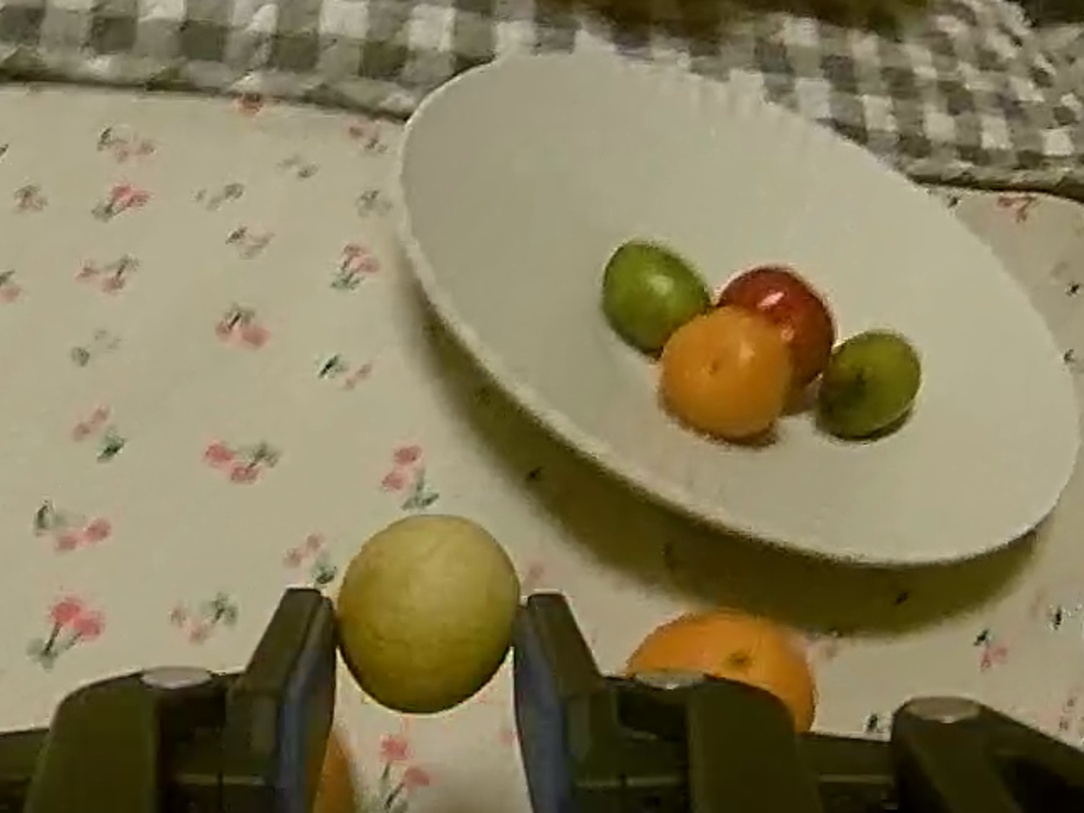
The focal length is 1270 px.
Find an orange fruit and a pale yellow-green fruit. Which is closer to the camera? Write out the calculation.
Orange fruit: at (730, 358), depth ≈ 31.9 cm
Pale yellow-green fruit: at (428, 596), depth ≈ 14.8 cm
Depths: 14.8 < 31.9
Answer: pale yellow-green fruit
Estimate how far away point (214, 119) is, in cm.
40.2
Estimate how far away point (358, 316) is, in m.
0.343
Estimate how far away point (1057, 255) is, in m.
0.454
